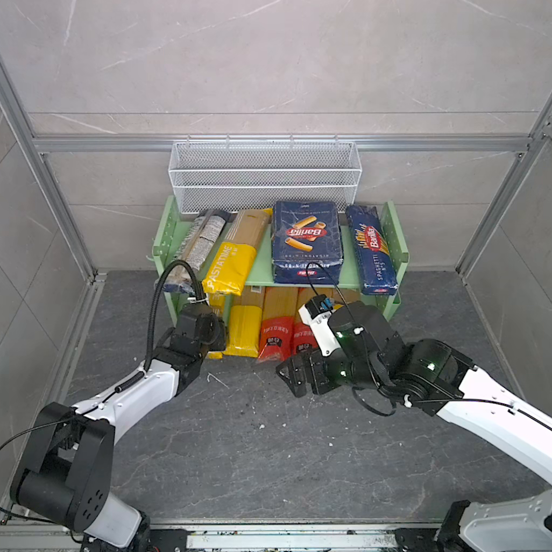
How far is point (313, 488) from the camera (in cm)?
82.6
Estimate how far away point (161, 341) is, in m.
0.707
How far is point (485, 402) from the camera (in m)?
0.443
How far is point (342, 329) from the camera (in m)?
0.506
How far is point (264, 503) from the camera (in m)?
0.809
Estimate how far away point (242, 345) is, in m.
0.869
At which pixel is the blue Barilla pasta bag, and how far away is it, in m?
(306, 237), 0.827 m
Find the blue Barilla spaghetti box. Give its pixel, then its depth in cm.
(373, 252), 83.2 cm
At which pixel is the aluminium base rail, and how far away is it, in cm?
(354, 545), 76.5 cm
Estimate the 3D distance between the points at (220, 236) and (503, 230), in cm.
79.6
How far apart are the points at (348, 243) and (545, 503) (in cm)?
58.8
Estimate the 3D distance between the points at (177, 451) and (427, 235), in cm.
91.6
